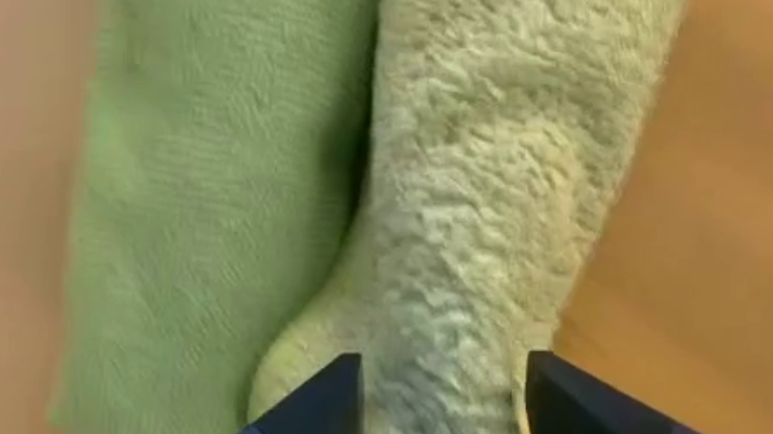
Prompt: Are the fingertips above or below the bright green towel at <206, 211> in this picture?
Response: below

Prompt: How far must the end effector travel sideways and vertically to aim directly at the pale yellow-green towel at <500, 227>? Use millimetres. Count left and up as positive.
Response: [-10, +28]

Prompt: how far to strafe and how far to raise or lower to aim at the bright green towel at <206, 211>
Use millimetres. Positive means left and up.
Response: [+54, +24]

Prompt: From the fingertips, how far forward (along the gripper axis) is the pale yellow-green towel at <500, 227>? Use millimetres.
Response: 6

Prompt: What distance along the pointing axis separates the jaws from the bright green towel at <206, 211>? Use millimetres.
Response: 34

